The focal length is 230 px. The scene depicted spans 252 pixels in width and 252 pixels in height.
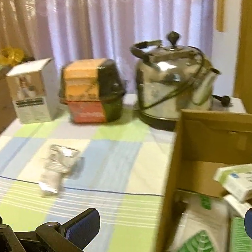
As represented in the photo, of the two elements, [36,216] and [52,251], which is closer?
[52,251]

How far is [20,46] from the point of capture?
1746mm

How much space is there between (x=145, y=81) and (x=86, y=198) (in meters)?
0.33

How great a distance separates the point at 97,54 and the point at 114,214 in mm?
1413

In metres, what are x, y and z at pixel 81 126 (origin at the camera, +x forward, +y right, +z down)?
(0.686, -0.136, 0.000)

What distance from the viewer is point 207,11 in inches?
51.02

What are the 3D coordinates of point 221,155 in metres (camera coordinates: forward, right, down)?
(0.460, 0.205, 0.061)

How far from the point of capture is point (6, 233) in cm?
7.5

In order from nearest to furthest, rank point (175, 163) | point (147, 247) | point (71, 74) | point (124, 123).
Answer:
point (147, 247)
point (175, 163)
point (71, 74)
point (124, 123)

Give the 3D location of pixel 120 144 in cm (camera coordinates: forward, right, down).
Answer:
(58.5, -1.3, 4.6)

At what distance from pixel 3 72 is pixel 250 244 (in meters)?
1.58

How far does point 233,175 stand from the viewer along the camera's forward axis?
0.35 m

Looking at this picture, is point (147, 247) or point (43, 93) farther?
point (43, 93)

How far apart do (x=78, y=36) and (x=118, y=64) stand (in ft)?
1.22

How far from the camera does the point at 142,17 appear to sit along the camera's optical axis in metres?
1.46

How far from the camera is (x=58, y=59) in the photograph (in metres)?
1.69

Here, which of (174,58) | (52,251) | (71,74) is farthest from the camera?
(71,74)

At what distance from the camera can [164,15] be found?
1.40 metres

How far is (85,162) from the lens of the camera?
54.0 cm

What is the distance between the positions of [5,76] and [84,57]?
1.906 feet

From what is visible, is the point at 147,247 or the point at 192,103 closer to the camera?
the point at 147,247

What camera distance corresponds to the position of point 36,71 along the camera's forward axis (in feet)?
2.12

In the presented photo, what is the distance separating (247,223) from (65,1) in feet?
5.63
